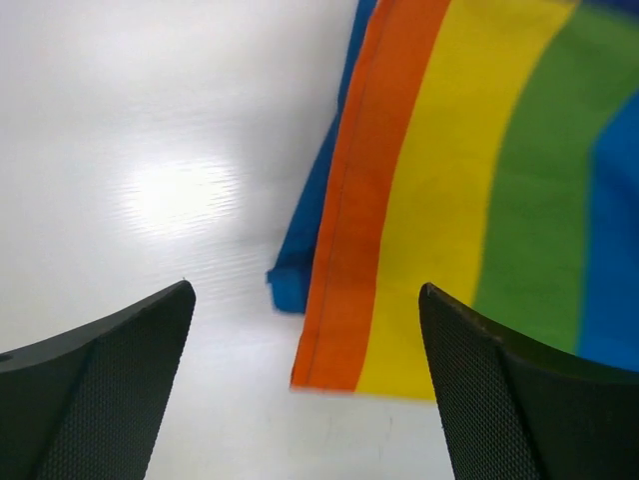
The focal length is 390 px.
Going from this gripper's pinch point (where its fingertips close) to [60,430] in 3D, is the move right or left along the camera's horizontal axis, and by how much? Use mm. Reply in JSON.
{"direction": "left", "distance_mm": 43}

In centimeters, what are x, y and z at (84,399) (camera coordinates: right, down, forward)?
(-4.9, 3.3, 8.0)

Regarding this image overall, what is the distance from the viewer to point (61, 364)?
2.89 inches

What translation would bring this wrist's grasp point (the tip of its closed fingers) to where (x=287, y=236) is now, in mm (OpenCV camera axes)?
(-17, -20, 125)

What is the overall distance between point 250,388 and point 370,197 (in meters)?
0.191

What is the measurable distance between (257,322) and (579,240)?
0.237 meters

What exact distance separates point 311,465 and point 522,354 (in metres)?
0.325

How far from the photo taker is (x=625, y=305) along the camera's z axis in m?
0.262

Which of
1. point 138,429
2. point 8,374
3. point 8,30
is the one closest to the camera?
point 8,374

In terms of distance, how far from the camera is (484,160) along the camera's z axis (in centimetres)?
24.8

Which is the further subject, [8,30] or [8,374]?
[8,30]

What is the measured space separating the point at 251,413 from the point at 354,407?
89 millimetres

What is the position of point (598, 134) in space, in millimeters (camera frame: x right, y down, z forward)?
(176, -67, 243)

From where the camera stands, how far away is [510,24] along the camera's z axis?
22.6cm

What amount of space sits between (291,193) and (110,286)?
0.504 feet

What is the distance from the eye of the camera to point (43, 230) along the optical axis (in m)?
0.275

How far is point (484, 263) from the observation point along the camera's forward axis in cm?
26.0

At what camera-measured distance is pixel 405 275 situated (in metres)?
0.260

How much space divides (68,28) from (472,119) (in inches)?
10.09

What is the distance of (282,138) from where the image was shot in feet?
0.870

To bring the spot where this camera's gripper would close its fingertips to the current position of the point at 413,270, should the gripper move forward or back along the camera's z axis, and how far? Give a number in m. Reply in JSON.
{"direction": "forward", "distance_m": 0.110}

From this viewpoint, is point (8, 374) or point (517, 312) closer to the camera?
point (8, 374)

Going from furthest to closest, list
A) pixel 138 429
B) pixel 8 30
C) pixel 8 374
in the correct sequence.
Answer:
pixel 8 30, pixel 138 429, pixel 8 374

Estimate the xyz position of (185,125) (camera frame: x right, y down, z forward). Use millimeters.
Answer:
(-90, -77, 259)

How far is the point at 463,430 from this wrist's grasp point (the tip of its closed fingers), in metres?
0.073

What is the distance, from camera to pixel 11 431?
0.062 metres

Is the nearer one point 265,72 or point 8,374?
point 8,374
